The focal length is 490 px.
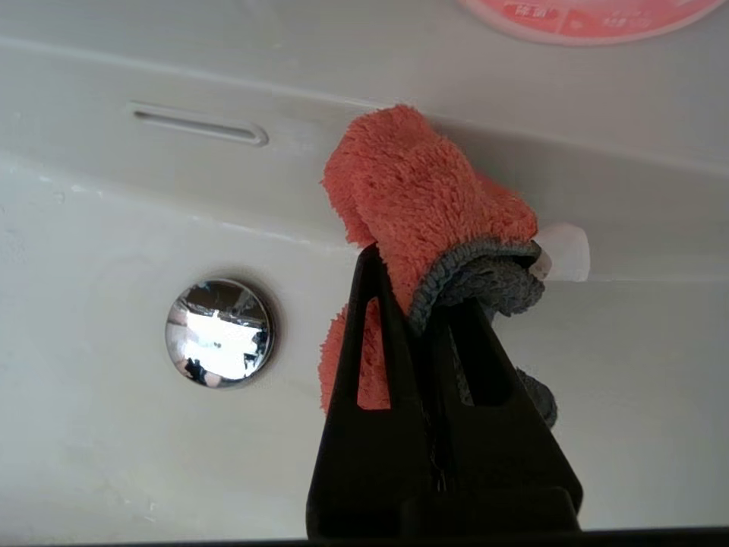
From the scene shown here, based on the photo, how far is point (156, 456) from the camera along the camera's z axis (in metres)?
0.327

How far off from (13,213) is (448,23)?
319 millimetres

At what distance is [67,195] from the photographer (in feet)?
1.110

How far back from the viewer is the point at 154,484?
327mm

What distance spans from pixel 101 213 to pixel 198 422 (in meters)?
0.158

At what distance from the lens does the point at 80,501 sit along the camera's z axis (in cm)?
32.7

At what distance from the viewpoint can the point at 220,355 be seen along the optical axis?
0.314 metres

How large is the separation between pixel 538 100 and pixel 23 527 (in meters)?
0.401

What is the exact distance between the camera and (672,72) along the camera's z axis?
0.574ft

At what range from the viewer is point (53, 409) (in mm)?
334

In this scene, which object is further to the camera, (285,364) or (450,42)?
(285,364)

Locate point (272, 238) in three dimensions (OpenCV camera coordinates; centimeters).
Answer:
(-6.0, -2.3, 32.4)

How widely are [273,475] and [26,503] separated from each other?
17.0 cm

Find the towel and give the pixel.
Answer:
[423, 197]

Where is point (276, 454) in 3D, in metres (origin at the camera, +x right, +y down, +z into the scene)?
(-0.057, 0.117, 0.316)

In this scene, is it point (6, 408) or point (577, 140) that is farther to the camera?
point (6, 408)

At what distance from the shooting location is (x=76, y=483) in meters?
0.329
